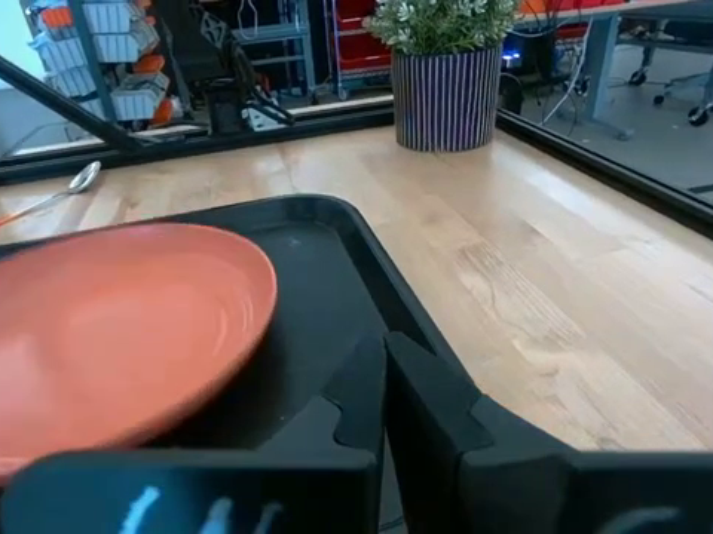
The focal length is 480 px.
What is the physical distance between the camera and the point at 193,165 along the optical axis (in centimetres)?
63.6

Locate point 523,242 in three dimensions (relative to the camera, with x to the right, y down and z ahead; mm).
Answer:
(140, -21, 405)

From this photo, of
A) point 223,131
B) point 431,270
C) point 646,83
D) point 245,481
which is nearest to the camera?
point 245,481

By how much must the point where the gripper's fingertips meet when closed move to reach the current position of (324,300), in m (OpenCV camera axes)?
(-0.029, 0.006, 0.239)

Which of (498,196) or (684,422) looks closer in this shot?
(684,422)

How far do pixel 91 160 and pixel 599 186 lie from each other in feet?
2.088

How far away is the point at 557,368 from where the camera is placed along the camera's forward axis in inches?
11.04

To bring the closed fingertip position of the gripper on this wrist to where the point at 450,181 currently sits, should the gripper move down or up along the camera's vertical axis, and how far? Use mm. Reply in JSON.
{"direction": "up", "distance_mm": 112}

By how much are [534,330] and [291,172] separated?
372mm

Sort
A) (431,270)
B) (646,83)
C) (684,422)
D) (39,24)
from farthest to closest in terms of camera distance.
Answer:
(646,83)
(39,24)
(431,270)
(684,422)

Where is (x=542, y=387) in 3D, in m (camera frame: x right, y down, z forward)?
(0.103, 0.067, 0.268)

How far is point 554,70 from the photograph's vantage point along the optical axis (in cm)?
379.4

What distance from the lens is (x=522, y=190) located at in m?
0.491

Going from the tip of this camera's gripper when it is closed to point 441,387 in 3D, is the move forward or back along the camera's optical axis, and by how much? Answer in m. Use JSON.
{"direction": "back", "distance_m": 0.034}

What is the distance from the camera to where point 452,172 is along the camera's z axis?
546 millimetres

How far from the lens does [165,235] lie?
14.91 inches

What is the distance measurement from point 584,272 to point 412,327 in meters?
0.159

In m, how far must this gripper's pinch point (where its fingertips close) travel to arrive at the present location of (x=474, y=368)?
0.191

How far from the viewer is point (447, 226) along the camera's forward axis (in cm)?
43.8

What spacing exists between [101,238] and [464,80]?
418 mm

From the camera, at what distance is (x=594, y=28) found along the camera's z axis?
330.0cm

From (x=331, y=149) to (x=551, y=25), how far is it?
2.706 m

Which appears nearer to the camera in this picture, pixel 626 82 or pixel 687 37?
pixel 687 37

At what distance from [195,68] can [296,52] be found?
13.936 feet

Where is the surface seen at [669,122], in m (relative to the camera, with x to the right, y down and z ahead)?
(2.116, -0.983, 3.303)

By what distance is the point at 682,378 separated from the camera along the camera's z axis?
26.7cm

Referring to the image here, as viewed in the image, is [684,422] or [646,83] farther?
[646,83]
